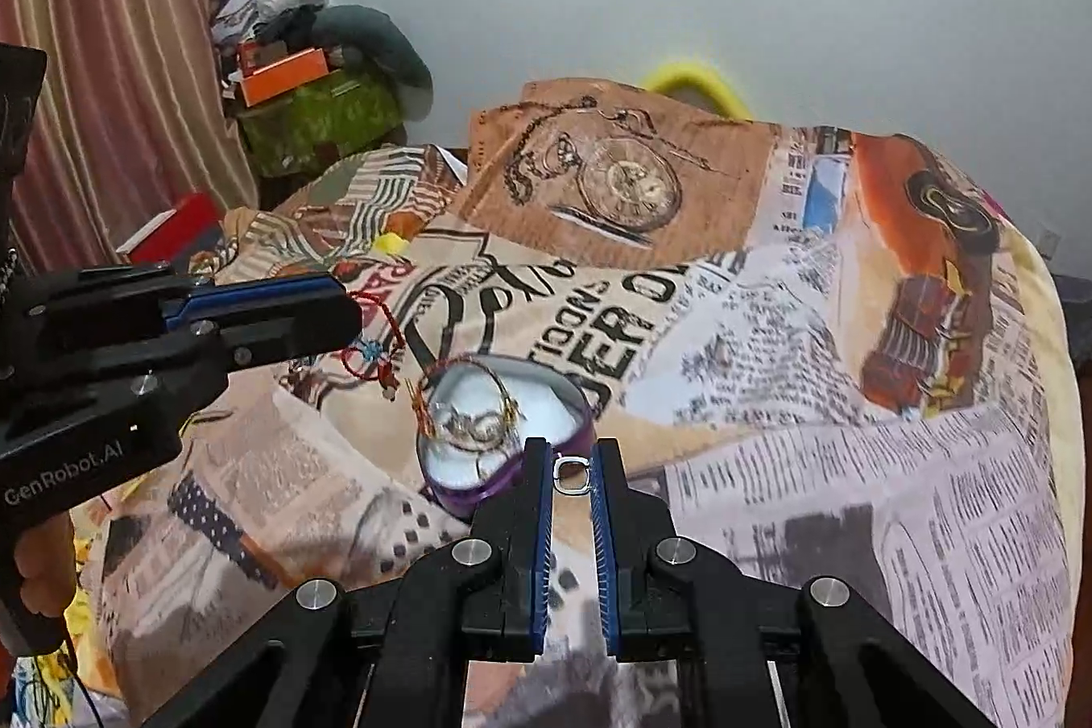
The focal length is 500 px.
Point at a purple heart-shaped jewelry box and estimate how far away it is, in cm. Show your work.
Position in the image: (498, 420)
Endpoints: (418, 460), (567, 378)
Apparent size = √((567 − 418)² + (460 − 378)²) = 170 px
True size ≈ 10.0 cm
Distance = focal length × true size / apparent size = 500 × 10.0 / 170 = 29.4 cm
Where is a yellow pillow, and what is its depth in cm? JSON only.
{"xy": [695, 78], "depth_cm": 120.5}
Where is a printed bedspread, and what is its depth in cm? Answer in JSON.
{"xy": [860, 461], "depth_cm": 23.7}
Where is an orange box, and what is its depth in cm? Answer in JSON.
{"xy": [284, 74], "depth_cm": 118.9}
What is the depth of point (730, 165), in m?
0.632
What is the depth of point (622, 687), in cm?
16.1
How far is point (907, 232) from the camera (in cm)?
47.5
